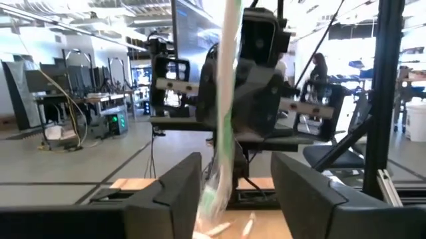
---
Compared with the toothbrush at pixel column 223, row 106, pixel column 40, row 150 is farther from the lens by 3.59 meters.
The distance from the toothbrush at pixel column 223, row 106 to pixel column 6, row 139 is 6.20 meters.
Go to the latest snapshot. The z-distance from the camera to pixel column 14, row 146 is 3.98 meters.
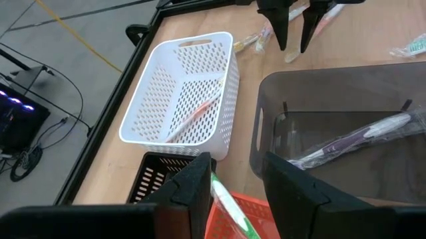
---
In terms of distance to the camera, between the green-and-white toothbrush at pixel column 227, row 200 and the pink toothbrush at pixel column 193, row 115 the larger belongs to the pink toothbrush.
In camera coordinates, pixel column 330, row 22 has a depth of 0.38 meters.
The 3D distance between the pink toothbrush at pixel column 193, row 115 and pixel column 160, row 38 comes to 0.28 meters.
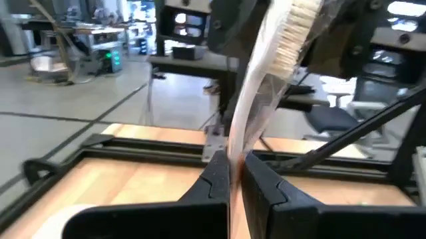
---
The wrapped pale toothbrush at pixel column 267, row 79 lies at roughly 0.09 meters from the camera.
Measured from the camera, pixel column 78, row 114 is 2.56 meters away.
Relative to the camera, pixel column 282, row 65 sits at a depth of 0.09 meters.
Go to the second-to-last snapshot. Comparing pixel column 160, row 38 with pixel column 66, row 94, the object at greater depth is pixel column 66, row 94.
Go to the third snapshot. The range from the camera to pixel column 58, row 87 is 3.35 meters.
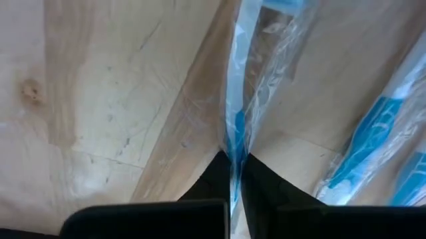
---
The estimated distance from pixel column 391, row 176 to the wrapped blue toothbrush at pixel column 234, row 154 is 0.09 meters.
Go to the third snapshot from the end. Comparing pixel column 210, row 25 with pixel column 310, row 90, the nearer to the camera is pixel column 310, row 90.
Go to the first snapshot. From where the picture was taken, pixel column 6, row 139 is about 4.48 meters away.
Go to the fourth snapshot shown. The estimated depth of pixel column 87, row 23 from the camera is 0.07 meters.
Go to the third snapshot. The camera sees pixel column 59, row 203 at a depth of 0.37 meters.
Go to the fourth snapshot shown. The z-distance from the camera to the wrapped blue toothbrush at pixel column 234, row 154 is 0.10 meters.
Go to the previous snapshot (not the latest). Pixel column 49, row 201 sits 0.37 meters from the camera.
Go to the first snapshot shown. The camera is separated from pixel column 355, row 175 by 1.84 meters.
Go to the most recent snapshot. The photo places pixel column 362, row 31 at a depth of 0.07 meters.
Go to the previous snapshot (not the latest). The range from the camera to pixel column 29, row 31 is 3.55 meters.
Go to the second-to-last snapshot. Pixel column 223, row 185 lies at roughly 0.07 meters from the camera.
